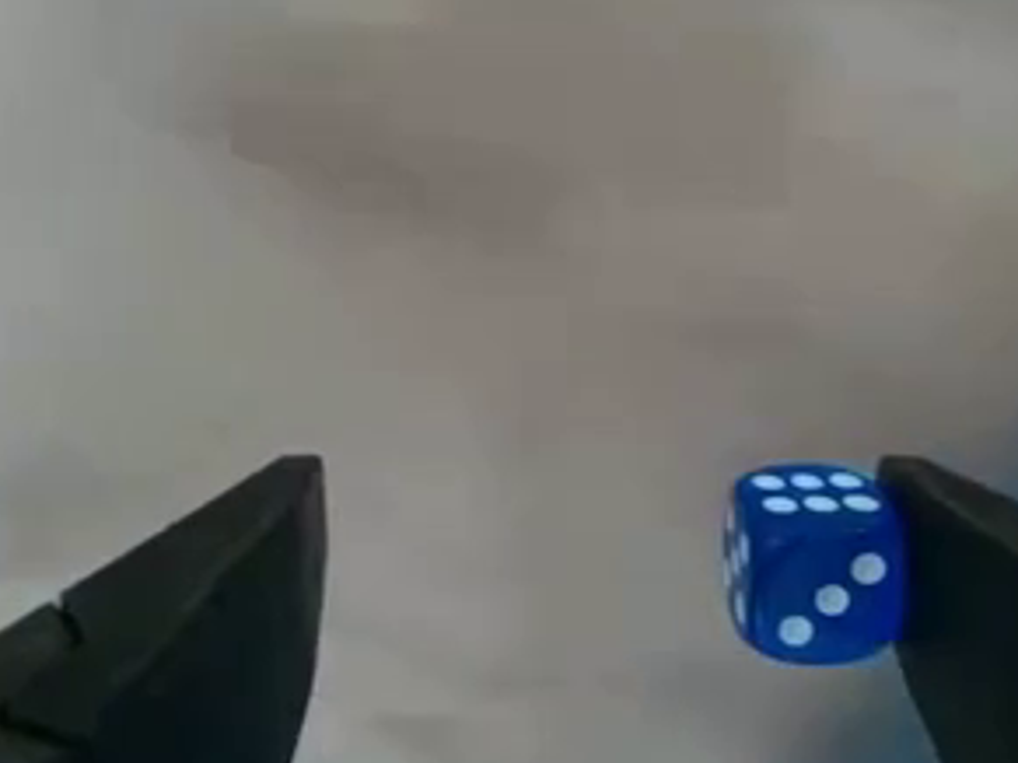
Q1. Grasp planning: width of the small blue die?
A1. About 16 millimetres across.

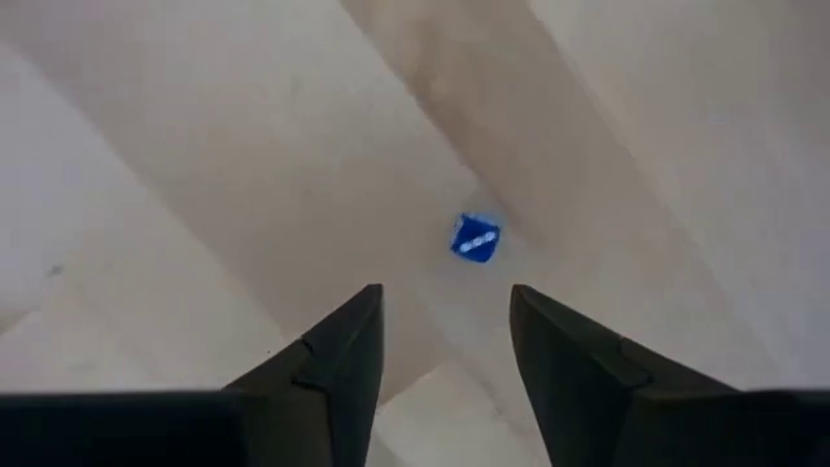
Q2. Grasp planning: width of the tiny blue die?
A2. About 15 millimetres across.

